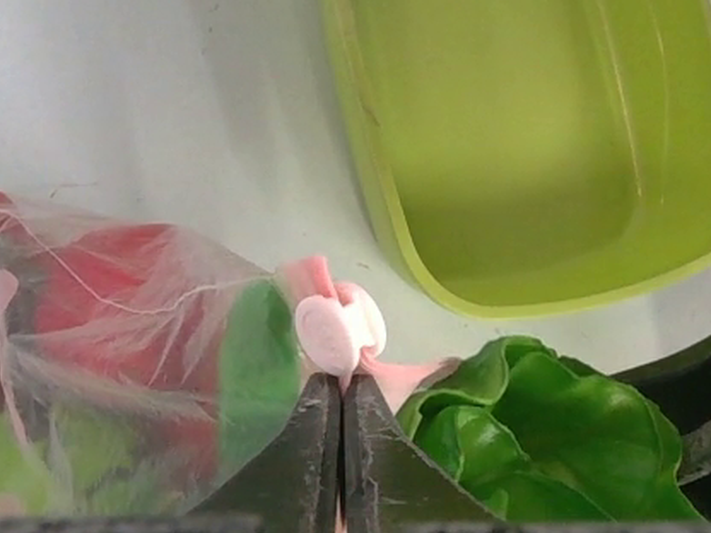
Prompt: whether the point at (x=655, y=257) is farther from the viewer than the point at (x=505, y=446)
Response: yes

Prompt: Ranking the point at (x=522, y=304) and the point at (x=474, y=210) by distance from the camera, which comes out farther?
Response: point at (x=474, y=210)

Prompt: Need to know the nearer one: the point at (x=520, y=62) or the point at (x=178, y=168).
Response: point at (x=178, y=168)

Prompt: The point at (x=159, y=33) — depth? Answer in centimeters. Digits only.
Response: 45.7

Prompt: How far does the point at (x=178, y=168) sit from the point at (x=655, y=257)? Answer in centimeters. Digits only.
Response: 32.7

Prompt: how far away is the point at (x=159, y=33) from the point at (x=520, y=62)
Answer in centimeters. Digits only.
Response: 26.1

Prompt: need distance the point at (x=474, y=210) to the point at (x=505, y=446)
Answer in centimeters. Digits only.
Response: 35.7

